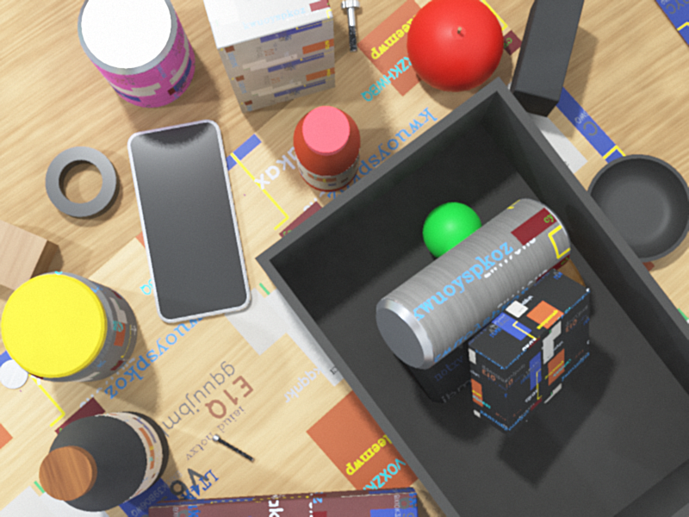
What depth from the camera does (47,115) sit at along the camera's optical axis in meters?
1.048

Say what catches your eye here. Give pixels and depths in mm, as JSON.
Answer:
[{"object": "coin", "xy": [12, 375], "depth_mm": 1029}, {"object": "jar", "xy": [68, 328], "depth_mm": 901}]

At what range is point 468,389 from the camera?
40.45 inches

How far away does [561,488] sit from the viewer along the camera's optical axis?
1021 millimetres

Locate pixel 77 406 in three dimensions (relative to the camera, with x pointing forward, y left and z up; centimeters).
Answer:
(102.9, 19.4, -10.8)

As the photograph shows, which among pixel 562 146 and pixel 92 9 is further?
pixel 562 146

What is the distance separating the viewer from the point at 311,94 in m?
1.049

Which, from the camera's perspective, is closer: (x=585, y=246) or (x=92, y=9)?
(x=92, y=9)

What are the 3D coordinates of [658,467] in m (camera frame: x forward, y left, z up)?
(1.023, -0.227, -0.151)

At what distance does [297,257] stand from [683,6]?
112.6cm

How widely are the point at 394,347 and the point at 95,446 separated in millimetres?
201

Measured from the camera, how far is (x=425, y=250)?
1.036 m

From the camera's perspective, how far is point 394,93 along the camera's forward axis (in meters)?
1.049

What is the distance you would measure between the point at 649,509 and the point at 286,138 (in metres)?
0.371

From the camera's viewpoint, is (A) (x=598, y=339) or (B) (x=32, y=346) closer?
(B) (x=32, y=346)

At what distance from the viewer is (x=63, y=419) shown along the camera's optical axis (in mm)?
1029

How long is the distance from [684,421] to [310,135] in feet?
1.160

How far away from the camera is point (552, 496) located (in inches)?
40.19
